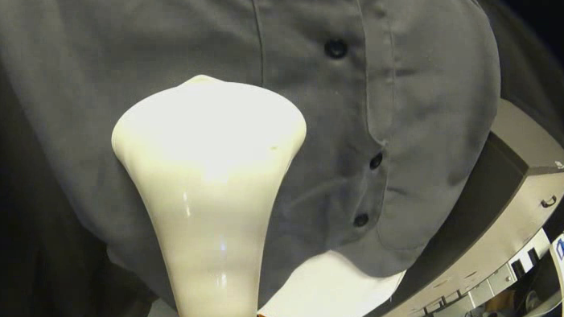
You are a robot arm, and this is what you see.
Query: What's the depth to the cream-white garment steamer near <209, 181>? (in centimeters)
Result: Its depth is about 10.9 cm.
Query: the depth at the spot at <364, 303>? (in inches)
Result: About 14.4 in from the camera.
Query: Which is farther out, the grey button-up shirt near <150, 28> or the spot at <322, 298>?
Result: The spot at <322, 298>, I'd say.
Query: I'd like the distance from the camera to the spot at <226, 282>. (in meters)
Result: I'd say 0.101 m.
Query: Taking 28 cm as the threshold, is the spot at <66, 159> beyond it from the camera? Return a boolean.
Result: false
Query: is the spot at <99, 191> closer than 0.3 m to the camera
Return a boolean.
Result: true
